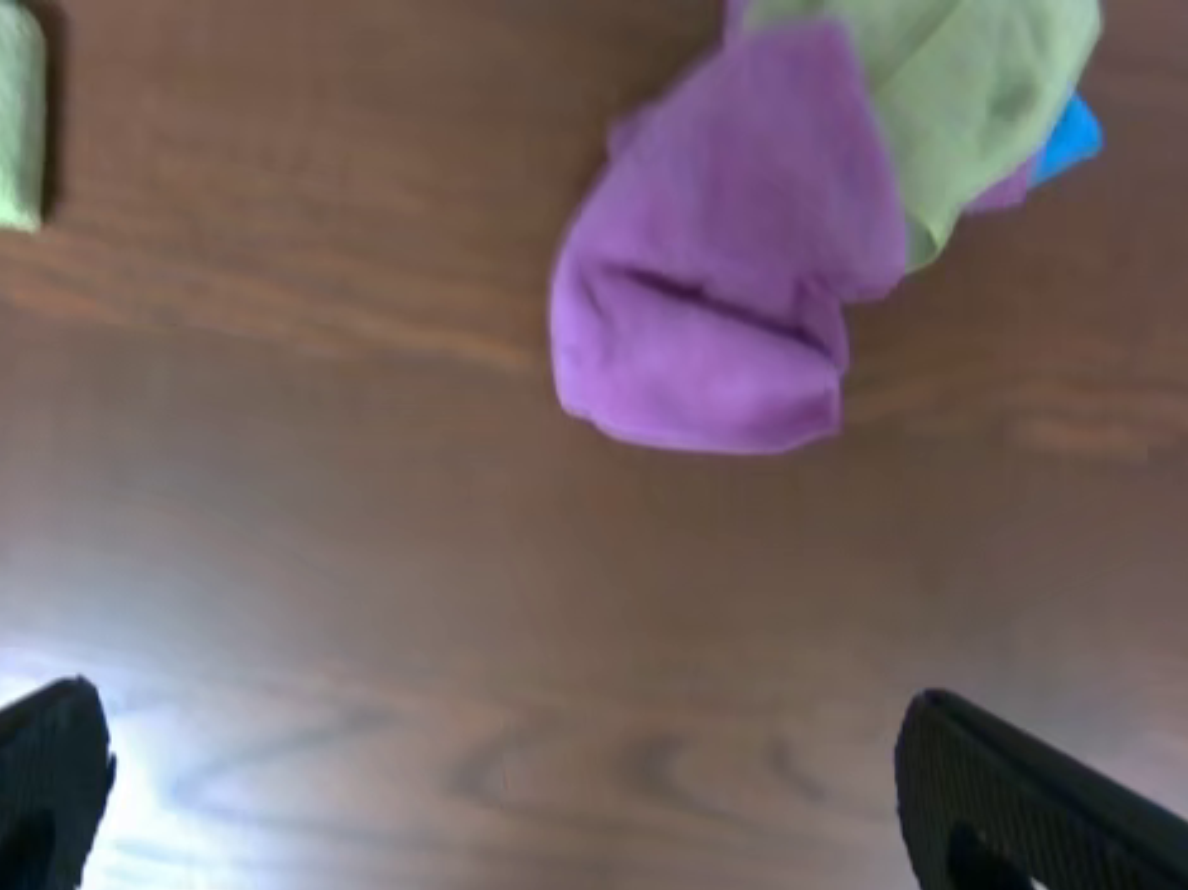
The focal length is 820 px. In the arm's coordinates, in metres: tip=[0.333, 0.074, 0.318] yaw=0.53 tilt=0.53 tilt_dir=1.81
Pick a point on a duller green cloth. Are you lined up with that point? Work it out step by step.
Duller green cloth: pixel (959, 92)
Going straight down, the gripper lands at: (391, 566)
Error right in the image ≈ 0.272 m
Error up in the image ≈ 0.237 m
Image right, in the arm's axes = (cos(yaw), sin(yaw)) = (cos(0.53), sin(0.53)) = (0.863, 0.506)
Image up, in the arm's axes = (-sin(yaw), cos(yaw)) = (-0.506, 0.863)
Move = error right * image right + error up * image up = 0.272 * (0.863, 0.506) + 0.237 * (-0.506, 0.863) = (0.115, 0.342) m
Target = tip + move = (0.333, 0.074) + (0.115, 0.342) = (0.448, 0.416) m
Length of the move = sqrt(0.115^2 + 0.342^2) = 0.361 m
Lined up (within 0.02 m)? 0.361 >= 0.02, so no
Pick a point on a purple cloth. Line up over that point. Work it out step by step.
Purple cloth: pixel (729, 254)
Going straight down, the gripper lands at: (391, 566)
Error right in the image ≈ 0.157 m
Error up in the image ≈ 0.153 m
Image right, in the arm's axes = (cos(yaw), sin(yaw)) = (cos(0.53), sin(0.53)) = (0.863, 0.506)
Image up, in the arm's axes = (-sin(yaw), cos(yaw)) = (-0.506, 0.863)
Move = error right * image right + error up * image up = 0.157 * (0.863, 0.506) + 0.153 * (-0.506, 0.863) = (0.058, 0.211) m
Target = tip + move = (0.333, 0.074) + (0.058, 0.211) = (0.391, 0.285) m
Length of the move = sqrt(0.058^2 + 0.211^2) = 0.219 m
Already lined up (within 0.02 m)? 0.219 >= 0.02, so no
